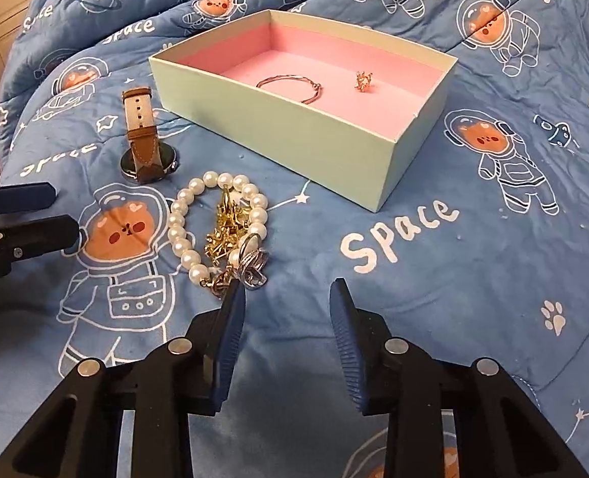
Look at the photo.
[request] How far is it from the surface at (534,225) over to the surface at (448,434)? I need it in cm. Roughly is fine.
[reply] Approximately 14 cm.
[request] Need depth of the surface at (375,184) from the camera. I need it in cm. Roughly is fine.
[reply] Approximately 15 cm.
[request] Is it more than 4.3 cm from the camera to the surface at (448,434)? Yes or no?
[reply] yes
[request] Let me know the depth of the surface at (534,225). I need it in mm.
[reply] 155 mm, roughly.
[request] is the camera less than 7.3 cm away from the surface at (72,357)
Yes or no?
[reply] no
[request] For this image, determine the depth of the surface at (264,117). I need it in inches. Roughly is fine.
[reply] It's 6 in away.
